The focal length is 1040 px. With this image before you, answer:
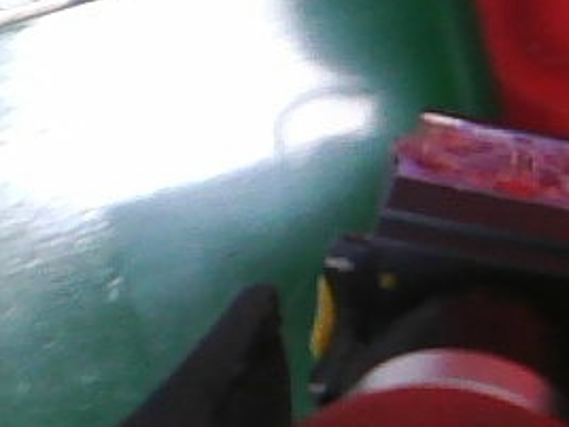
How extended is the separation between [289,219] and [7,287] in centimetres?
6.0

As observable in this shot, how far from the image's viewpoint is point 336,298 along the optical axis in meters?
0.114

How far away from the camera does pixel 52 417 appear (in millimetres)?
237

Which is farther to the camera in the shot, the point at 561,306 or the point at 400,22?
the point at 400,22

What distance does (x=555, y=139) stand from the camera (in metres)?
0.130

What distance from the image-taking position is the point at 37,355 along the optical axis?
235 millimetres

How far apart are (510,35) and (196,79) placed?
0.094 meters

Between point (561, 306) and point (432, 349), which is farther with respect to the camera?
point (561, 306)

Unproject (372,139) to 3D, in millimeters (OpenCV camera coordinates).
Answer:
(18, -15, 220)

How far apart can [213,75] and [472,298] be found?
127 mm

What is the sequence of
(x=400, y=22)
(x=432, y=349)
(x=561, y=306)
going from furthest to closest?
1. (x=400, y=22)
2. (x=561, y=306)
3. (x=432, y=349)

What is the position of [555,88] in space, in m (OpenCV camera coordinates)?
(0.069, -0.031, 0.259)

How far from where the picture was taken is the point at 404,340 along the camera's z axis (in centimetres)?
9.7

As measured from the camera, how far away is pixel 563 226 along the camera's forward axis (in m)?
0.114

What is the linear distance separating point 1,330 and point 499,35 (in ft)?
0.439

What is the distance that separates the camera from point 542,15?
0.904 feet

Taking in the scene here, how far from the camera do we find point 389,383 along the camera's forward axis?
87 millimetres

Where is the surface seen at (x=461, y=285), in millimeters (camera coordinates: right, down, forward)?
(19, 8, 112)

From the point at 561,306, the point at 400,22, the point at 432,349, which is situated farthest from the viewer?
the point at 400,22

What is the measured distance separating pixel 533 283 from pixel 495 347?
0.072 ft

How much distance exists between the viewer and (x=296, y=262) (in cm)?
22.6

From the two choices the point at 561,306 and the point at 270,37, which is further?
the point at 270,37

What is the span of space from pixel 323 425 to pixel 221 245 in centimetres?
14.3
